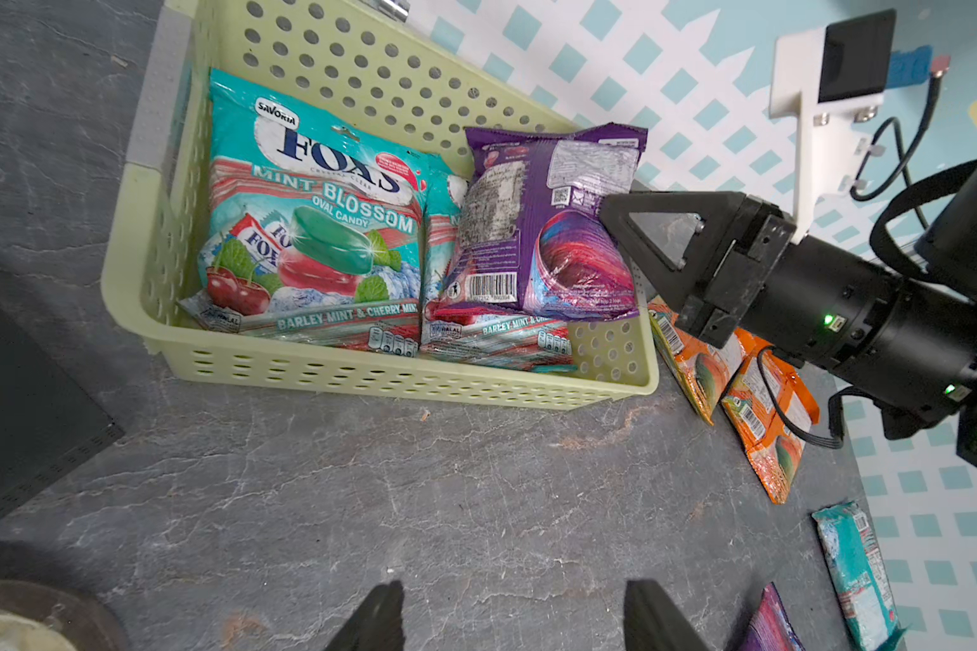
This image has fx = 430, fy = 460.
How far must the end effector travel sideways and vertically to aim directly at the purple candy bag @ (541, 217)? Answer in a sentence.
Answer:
In the plane at right angles to the fingers, the tool must move to align with the purple candy bag @ (541, 217) by 2 cm to the right and 5 cm up.
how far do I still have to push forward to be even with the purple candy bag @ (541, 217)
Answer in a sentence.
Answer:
For the fingertips to be even with the purple candy bag @ (541, 217), the arm must advance 22 cm.
